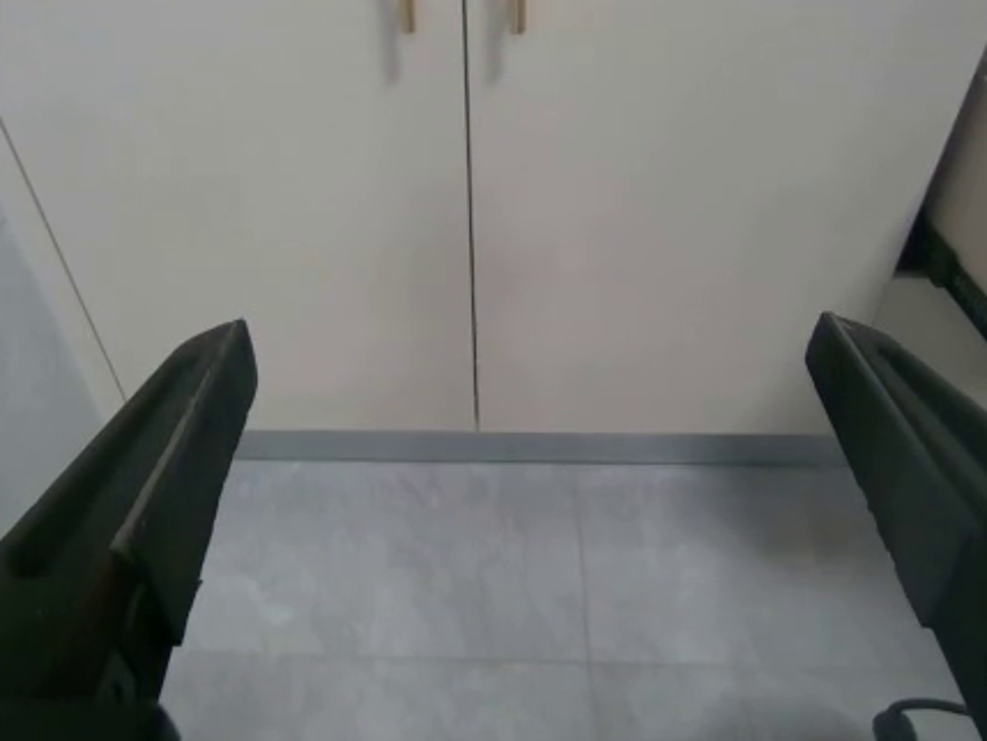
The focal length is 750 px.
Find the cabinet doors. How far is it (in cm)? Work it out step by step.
Position in the image: (454, 162)
Edge pixels: (31, 192), (468, 192)
Span in pixels = 468 − 31 = 437 px
Actual span ≈ 41.8 cm
Depth = focal length × actual span / span in pixels = 750 × 41.8 / 437 = 71.7 cm
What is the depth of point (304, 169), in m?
0.687
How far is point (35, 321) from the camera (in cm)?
76.6
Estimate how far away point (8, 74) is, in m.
0.624
